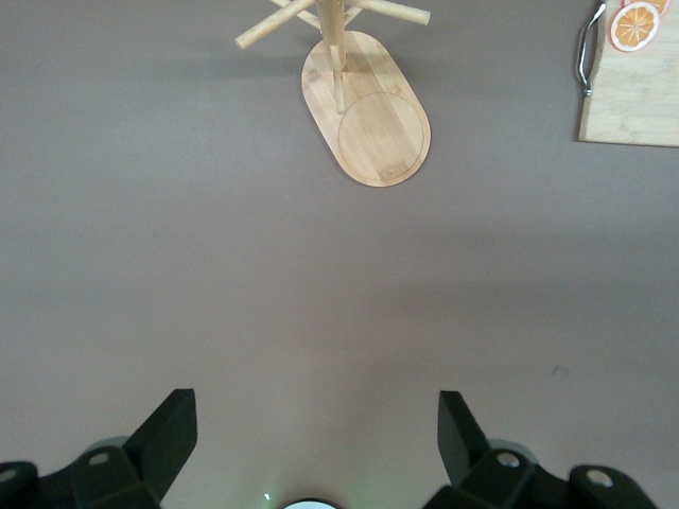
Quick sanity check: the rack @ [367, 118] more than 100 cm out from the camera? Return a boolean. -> false
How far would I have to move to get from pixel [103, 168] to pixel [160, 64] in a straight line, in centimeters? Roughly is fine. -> Just about 17 cm.
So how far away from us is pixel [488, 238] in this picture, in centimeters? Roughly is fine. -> Roughly 61 cm from the viewpoint.
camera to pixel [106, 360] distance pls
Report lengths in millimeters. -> 651 mm, roughly.
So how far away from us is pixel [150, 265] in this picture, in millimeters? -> Close to 621 mm.
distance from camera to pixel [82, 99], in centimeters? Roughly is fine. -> Its depth is about 57 cm.
